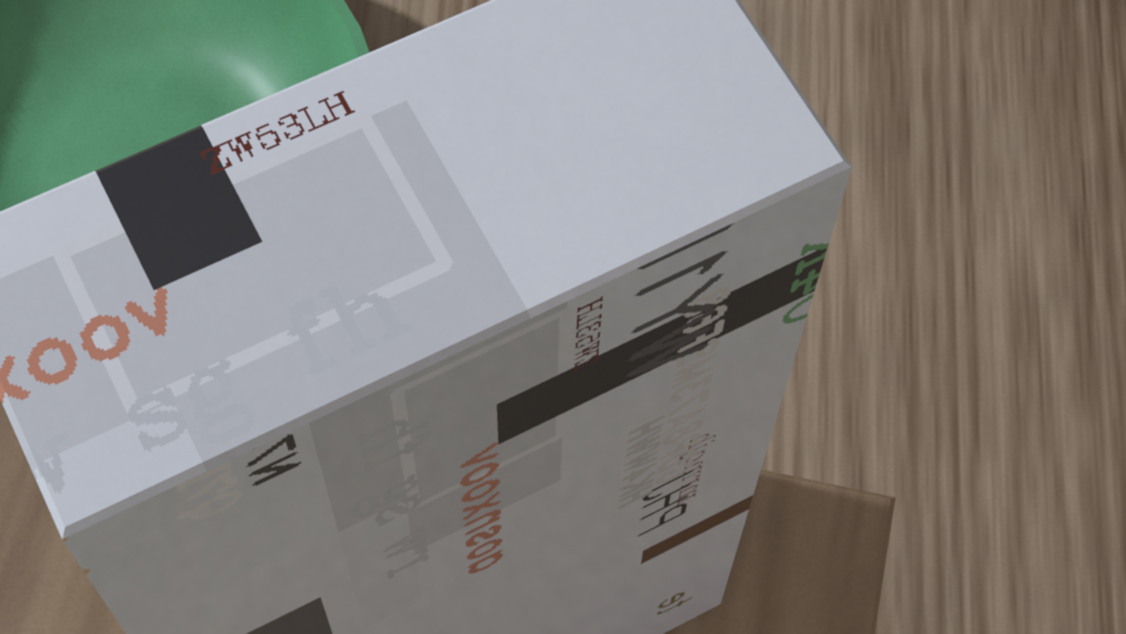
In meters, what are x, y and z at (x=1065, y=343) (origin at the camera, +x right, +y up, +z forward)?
(0.128, -0.007, 0.496)

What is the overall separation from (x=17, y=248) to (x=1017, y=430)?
324 millimetres

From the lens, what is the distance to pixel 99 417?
20.7 centimetres

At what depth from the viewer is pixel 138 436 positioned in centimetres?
20.6

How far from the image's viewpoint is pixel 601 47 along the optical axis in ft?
0.747

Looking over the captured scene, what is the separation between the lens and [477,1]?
538 millimetres

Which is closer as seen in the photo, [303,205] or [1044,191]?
[303,205]

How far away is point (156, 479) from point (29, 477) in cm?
19.3

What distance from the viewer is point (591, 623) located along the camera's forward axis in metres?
0.340

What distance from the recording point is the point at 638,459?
0.901 ft

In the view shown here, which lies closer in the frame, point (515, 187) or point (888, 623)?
point (515, 187)

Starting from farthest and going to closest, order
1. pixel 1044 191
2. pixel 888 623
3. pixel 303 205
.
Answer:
pixel 1044 191 > pixel 888 623 > pixel 303 205

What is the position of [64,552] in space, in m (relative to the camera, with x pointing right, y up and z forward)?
(-0.097, -0.046, 0.380)

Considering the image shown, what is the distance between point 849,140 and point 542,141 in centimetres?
31.0

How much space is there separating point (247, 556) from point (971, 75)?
0.347 meters

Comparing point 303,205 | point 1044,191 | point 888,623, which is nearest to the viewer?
point 303,205

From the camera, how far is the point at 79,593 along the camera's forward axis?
1.234 feet

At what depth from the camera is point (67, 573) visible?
1.239ft

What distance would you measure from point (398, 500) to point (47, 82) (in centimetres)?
31.3

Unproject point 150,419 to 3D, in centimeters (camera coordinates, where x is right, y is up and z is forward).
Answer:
(-4.4, -1.1, 20.7)

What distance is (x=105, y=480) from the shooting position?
8.02 inches

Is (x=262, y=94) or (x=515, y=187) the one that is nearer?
(x=515, y=187)
